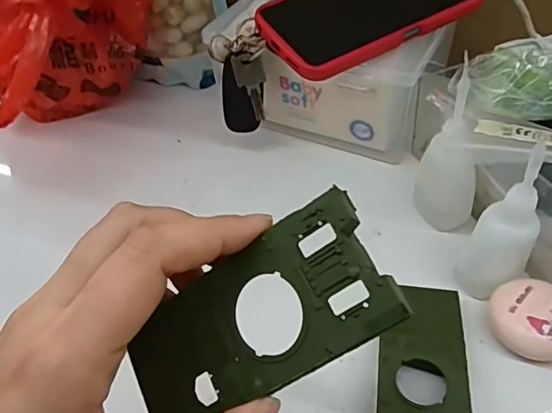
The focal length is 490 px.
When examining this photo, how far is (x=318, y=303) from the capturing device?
0.15 meters

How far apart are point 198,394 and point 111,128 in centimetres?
37.0

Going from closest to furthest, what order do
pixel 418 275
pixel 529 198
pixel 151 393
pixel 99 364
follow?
1. pixel 99 364
2. pixel 151 393
3. pixel 529 198
4. pixel 418 275

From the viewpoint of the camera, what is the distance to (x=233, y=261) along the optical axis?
0.557ft

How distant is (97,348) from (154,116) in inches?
15.18

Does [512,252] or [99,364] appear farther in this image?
[512,252]

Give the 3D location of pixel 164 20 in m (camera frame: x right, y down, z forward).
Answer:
(-0.103, -0.172, 0.455)

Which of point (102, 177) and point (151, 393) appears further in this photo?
point (102, 177)

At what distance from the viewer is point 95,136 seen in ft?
1.59

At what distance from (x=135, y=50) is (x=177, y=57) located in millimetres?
54

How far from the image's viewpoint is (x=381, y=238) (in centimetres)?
35.1

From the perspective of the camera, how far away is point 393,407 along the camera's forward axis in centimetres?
25.2

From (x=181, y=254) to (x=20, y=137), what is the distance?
42.8 cm

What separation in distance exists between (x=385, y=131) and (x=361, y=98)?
0.03 m

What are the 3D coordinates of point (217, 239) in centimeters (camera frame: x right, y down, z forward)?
(-1.8, 1.0, 15.5)

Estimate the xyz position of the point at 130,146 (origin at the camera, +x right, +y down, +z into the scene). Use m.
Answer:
(-0.143, -0.059, 0.485)

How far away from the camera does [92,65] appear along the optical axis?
1.426 feet

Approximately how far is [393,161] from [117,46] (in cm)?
25.7

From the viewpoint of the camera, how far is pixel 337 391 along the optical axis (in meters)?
0.28

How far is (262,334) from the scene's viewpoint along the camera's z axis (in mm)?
161

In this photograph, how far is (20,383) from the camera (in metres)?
0.13

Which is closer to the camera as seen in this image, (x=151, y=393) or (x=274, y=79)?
(x=151, y=393)

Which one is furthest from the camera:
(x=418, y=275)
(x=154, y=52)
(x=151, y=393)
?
(x=154, y=52)
